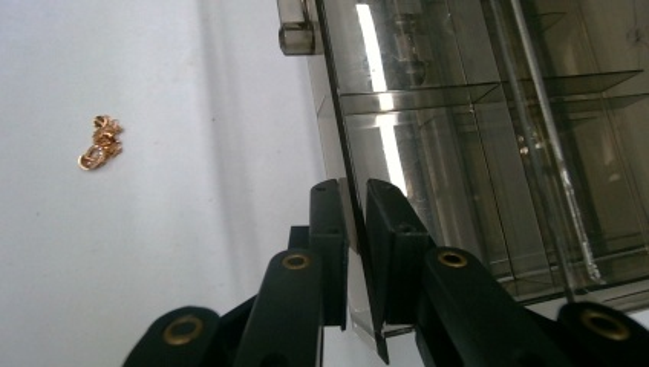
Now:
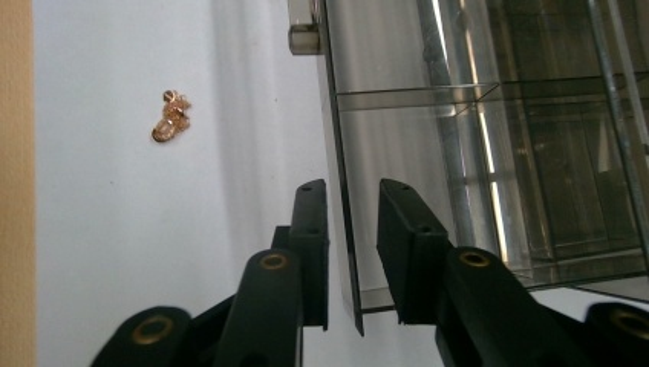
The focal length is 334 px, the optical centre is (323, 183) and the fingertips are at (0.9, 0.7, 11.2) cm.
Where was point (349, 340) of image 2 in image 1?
out of view
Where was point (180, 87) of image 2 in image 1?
[111, 112]
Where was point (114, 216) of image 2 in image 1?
[40, 249]
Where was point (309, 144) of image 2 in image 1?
[249, 163]
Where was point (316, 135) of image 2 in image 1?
[256, 153]
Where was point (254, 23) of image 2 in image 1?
[190, 43]
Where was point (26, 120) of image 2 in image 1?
out of view
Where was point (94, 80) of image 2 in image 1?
[19, 109]
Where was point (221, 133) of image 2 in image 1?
[155, 157]
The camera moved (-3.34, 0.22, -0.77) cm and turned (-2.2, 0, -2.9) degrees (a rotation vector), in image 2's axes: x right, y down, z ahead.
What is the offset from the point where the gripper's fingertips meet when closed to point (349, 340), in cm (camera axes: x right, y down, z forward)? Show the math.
Match in image 1: out of view, so can't triangulate
Estimated depth: about 18.7 cm
Right of the camera = (x - centre x) * depth / focal length = (349 - 323) * 18.7 / 334 = 1.5 cm
Down from the camera = (y - centre y) * depth / focal length = (340 - 183) * 18.7 / 334 = 8.8 cm
Offset = (right, down, depth) - fingertips = (1.5, 8.8, 18.7) - (0.9, 0.7, 11.2) = (0.6, 8.1, 7.5) cm
Is that point where the fingertips would close? no
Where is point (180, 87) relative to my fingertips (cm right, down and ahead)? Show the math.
Match in image 1: (111, 112)
Lens distortion: small
Corrected for the turn = (111, 112) rotated by (2.2, 0, 2.9) degrees = (113, 88)
Disparity in x = 113 - 180 = -67 px
Pixels from centre = 113 - 323 = -210 px
Depth = (focal length * move right - pixels from centre * move ahead) / disparity = (334 * (-3.34) - (-210) * (-0.77)) / (-67) = (-1115.56 - 161.7) / (-67) = -1277.26 / (-67) = 19.1 cm
Right of the camera = (x - centre x) * depth / focal length = (180 - 323) * 19.1 / 334 = -8.2 cm
Down from the camera = (y - centre y) * depth / focal length = (87 - 183) * 19.1 / 334 = -5.5 cm
Offset = (right, down, depth) - fingertips = (-8.2, -5.5, 19.1) - (0.9, 0.7, 11.2) = (-9.1, -6.2, 7.9) cm
Is that point where the fingertips would close? no
